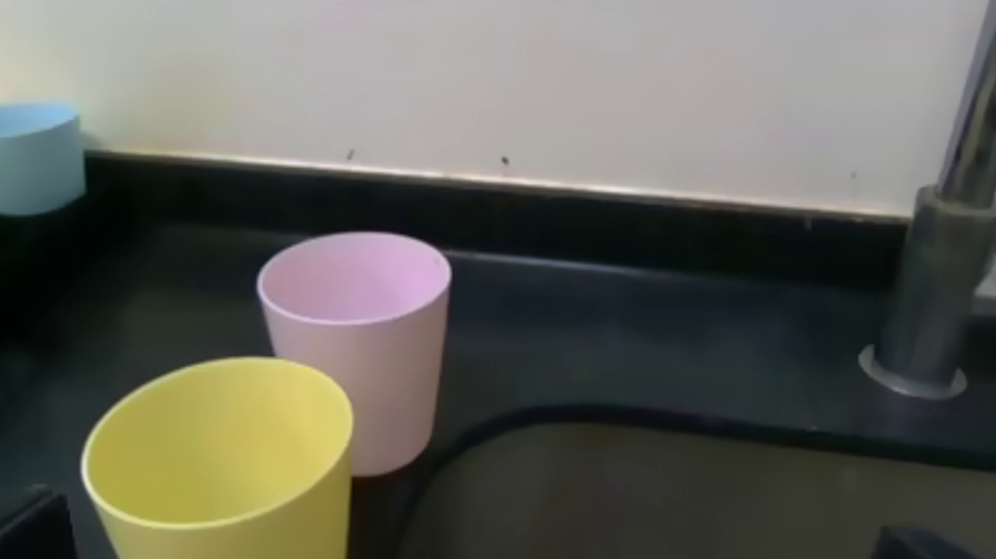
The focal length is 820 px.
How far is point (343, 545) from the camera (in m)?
0.260
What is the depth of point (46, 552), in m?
0.092
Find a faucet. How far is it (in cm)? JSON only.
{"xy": [952, 265], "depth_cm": 35.9}
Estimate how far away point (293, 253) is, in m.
0.339
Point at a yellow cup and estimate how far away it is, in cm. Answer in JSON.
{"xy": [218, 447], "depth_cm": 27.4}
